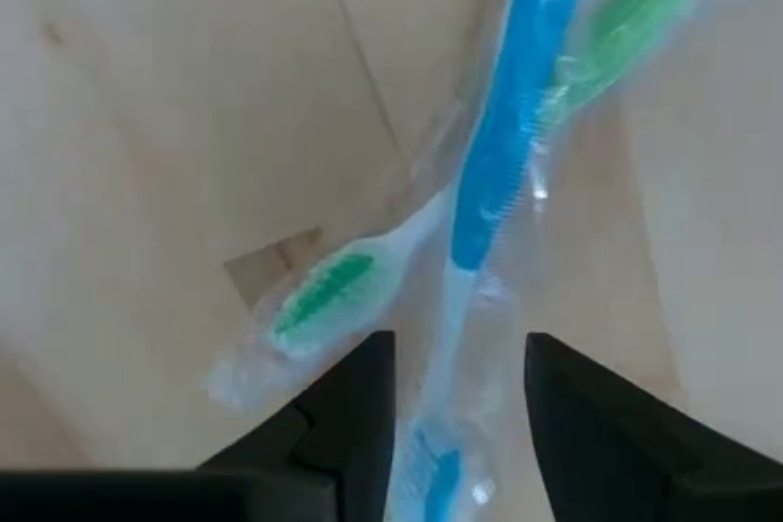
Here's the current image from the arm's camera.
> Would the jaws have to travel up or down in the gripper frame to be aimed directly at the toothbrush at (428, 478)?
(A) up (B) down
B
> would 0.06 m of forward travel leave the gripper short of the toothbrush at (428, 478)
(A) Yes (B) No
B
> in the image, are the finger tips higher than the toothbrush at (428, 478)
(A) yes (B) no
A
